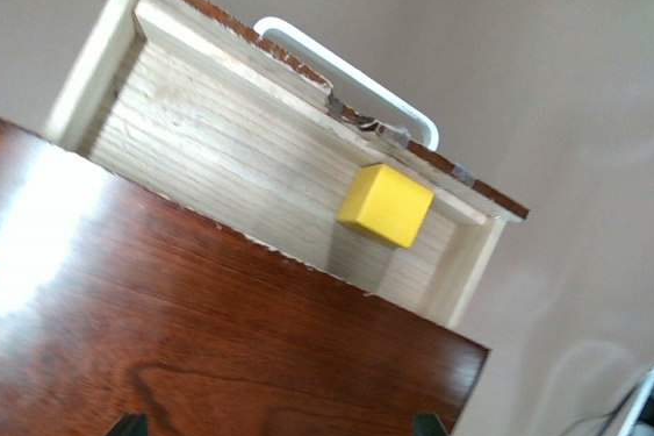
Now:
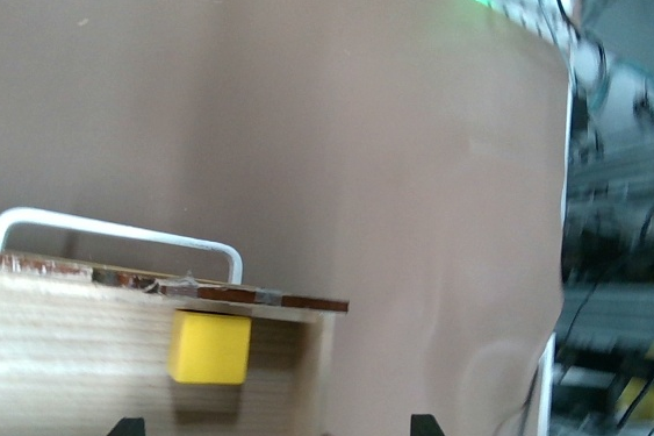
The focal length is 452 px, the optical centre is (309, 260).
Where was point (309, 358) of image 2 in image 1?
[464, 256]
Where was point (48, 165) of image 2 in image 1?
[272, 12]
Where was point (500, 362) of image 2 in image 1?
[602, 362]
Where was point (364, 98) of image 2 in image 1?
[572, 48]
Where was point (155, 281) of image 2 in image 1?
[374, 121]
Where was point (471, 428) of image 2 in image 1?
[549, 411]
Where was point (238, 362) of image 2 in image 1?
[411, 226]
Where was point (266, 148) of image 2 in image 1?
[462, 65]
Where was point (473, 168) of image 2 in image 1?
[653, 159]
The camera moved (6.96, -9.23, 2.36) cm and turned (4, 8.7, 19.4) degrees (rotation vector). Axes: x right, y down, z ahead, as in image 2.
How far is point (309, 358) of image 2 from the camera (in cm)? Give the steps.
Same point in image 1: (464, 256)
Lens distortion: small
Without the rotation = (464, 256) rotated by (-4, -8.7, -19.4) degrees = (387, 249)
Parallax in y = 249 - 358 = -109 px
Pixels from centre = 249 - 260 = -11 px
Depth = (focal length × move down - pixels from centre × move ahead) / parallax = (452 × (-9.23) - (-11) × 2.36) / (-109) = (-4171.96 - (-25.96)) / (-109) = -4146 / (-109) = 38.0 cm
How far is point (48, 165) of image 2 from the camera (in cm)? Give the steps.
Same point in image 1: (272, 12)
Lens distortion: small
Without the rotation = (272, 12) rotated by (-4, -8.7, -19.4) degrees = (129, 80)
Parallax in y = 80 - 165 = -85 px
Pixels from centre = 80 - 260 = -180 px
Depth = (focal length × move down - pixels from centre × move ahead) / parallax = (452 × (-9.23) - (-180) × 2.36) / (-85) = (-4171.96 - (-424.8)) / (-85) = -3747.16 / (-85) = 44.1 cm
